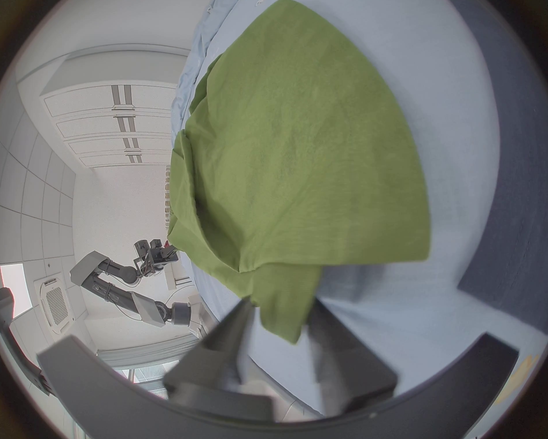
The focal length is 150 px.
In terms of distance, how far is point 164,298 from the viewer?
2.518 metres

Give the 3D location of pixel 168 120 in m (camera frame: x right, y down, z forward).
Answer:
(-1.120, -1.050, 1.200)

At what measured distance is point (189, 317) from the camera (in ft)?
1.362

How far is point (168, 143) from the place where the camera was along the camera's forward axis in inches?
62.24

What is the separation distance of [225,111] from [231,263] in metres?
0.141

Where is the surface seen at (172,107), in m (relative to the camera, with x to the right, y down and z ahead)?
(-0.630, -0.697, 0.682)

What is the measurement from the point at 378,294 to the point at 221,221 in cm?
13.5

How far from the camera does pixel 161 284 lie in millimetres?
2459

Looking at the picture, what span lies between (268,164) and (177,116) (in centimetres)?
103.0

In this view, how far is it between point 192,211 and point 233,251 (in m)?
0.070

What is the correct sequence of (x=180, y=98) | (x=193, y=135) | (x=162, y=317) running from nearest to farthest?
(x=193, y=135) → (x=162, y=317) → (x=180, y=98)

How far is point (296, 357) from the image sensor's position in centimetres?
10.0

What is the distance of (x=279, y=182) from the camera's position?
0.285ft

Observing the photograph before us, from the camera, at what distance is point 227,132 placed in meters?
0.123

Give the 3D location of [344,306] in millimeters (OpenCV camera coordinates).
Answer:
(38, 46, 69)

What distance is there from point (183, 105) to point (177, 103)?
3.00 inches

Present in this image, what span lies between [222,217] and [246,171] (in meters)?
0.055

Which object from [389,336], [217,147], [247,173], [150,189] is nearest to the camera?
[389,336]

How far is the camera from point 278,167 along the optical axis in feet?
0.281

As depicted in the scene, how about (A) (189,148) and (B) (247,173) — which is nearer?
(B) (247,173)

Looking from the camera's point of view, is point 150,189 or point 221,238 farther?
point 150,189

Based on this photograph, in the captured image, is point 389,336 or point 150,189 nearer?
point 389,336

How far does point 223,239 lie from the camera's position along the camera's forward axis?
0.453 ft
